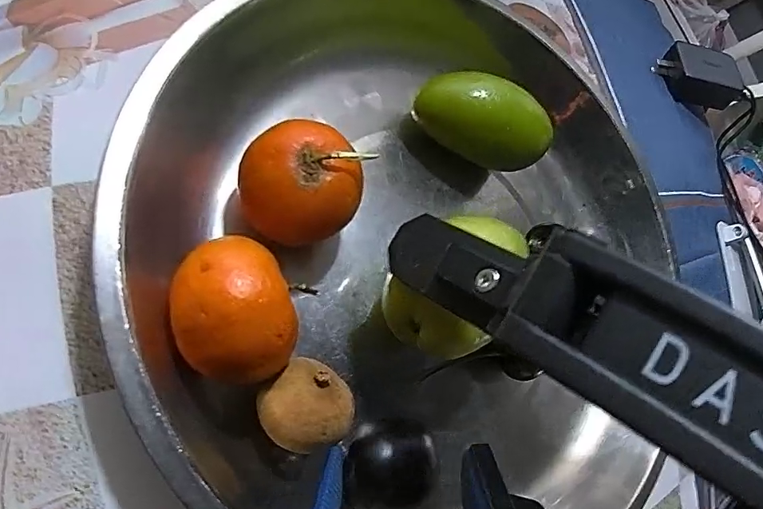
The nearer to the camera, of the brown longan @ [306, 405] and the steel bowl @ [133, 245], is the steel bowl.
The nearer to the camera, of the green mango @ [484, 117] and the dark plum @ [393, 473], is the dark plum.
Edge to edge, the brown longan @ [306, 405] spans 2 centimetres.
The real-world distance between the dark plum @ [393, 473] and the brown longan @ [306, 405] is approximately 3 centimetres.
